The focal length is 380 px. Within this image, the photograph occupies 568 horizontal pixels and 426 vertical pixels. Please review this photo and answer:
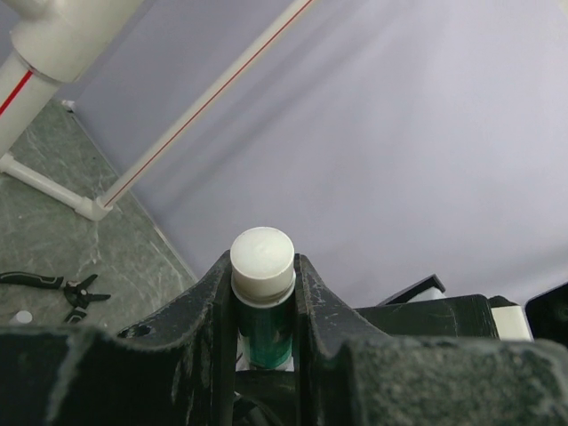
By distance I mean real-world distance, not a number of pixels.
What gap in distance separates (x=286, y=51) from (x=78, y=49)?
2.115 ft

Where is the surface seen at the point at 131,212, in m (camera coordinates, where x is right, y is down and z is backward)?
(-0.331, -0.002, -0.832)

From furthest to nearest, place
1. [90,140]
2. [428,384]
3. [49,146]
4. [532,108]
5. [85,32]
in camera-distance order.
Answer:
[90,140]
[49,146]
[532,108]
[85,32]
[428,384]

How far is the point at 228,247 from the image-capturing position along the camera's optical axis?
2.931ft

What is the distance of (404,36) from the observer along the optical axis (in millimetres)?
718

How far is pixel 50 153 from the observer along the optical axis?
75.2cm

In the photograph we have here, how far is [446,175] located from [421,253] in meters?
0.167

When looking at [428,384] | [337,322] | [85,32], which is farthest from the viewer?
[85,32]

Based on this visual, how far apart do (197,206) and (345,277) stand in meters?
0.373

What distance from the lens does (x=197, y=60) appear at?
81.8 cm

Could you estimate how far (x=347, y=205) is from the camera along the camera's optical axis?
0.811 meters

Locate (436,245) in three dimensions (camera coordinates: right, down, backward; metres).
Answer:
(0.316, 0.066, -0.793)

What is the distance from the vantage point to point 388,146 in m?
0.768

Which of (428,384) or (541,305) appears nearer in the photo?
(428,384)

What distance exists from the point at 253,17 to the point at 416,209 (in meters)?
0.509

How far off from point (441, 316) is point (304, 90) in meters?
0.665

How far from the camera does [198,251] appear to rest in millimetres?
914

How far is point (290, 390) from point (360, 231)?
68.9cm

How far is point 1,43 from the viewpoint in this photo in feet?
2.152

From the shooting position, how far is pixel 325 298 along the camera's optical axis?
3.80 inches

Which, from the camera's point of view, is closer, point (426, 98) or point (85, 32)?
point (85, 32)

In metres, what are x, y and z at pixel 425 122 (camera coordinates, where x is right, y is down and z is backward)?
(0.275, -0.176, -0.744)

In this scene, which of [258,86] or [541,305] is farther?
[258,86]
